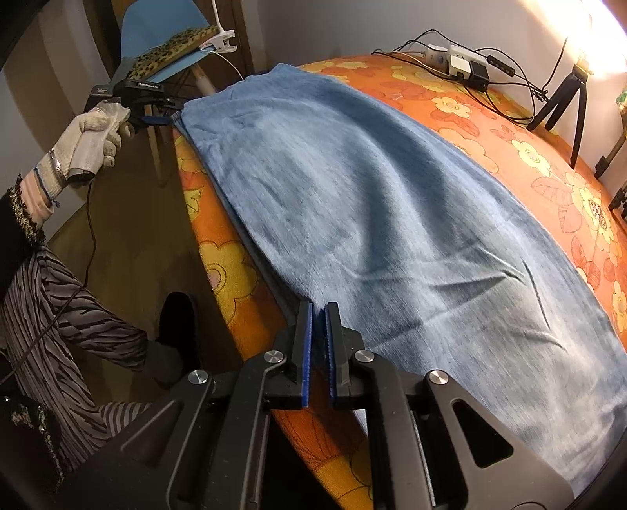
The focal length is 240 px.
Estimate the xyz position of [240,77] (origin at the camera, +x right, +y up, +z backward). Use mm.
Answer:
(-505, 1153, -1274)

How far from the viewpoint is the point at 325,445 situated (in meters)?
0.103

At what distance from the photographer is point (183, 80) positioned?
0.604 metres

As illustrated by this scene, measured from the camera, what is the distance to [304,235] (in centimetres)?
16.5

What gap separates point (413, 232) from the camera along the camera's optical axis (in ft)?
0.503

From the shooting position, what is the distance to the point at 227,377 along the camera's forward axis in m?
0.070

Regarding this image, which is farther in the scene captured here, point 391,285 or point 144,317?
point 144,317

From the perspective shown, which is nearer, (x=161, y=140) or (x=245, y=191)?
(x=245, y=191)

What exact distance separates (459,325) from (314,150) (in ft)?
0.622

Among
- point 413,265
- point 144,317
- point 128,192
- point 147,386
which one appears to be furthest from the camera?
point 128,192

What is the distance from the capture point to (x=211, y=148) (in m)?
0.237

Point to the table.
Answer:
[509, 130]

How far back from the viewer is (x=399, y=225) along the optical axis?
15.5 cm

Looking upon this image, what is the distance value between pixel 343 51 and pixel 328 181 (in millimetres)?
909

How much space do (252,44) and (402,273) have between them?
1.769 metres

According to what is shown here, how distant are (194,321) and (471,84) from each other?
80.3cm

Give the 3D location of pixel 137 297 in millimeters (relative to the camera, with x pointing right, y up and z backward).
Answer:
(-520, -142, -561)

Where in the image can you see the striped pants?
[58,306]

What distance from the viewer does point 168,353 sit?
374mm
